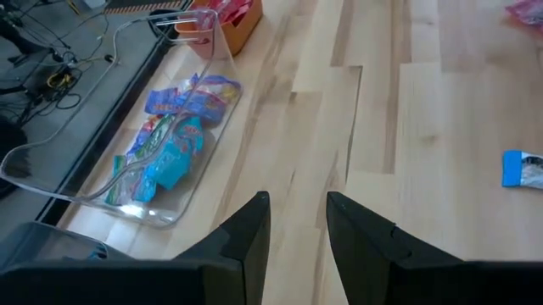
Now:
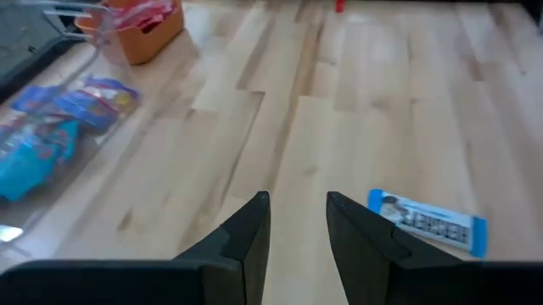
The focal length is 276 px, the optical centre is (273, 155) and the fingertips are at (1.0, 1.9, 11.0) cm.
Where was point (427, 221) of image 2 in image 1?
out of view
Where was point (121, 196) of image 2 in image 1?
[251, 178]
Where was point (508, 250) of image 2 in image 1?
out of view
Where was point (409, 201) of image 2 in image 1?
out of view
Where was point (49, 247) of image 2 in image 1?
[204, 225]
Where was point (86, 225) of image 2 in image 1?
[229, 205]
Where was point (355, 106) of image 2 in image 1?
[467, 66]
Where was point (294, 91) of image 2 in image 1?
[394, 59]
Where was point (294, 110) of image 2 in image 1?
[398, 79]
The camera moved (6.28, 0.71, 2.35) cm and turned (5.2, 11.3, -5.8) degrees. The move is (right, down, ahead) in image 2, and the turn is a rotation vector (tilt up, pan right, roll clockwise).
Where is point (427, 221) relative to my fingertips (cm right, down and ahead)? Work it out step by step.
Match in image 1: out of view, so can't triangulate
Estimated depth ≈ 22.1 cm
Right of the camera ≈ 12.5 cm
Down from the camera ≈ 5.4 cm
Offset = (right, down, depth) - fingertips = (12.5, 5.4, 22.1) - (1.0, 1.9, 11.0) = (11.5, 3.5, 11.1) cm
Would closing now pinch that exact spot? no
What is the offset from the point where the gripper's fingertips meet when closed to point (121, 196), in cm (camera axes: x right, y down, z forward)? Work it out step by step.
Match in image 1: (251, 178)
Lens distortion: small
Without the rotation = (251, 178) rotated by (-5.2, -11.3, 5.8) degrees = (190, 200)
Disparity in x = 190 - 121 = 69 px
Pixels from centre = 190 - 273 = -83 px
Depth = (focal length · move right - pixels from centre · move ahead) / disparity = (276 · 6.28 - (-83) · 2.35) / 69 = (1733.28 - (-195.05)) / 69 = 1928.33 / 69 = 27.9 cm
Right of the camera ≈ -15.6 cm
Down from the camera ≈ 4.3 cm
Offset = (right, down, depth) - fingertips = (-15.6, 4.3, 27.9) - (1.0, 1.9, 11.0) = (-16.6, 2.4, 16.9) cm
Would closing now pinch that exact spot? no
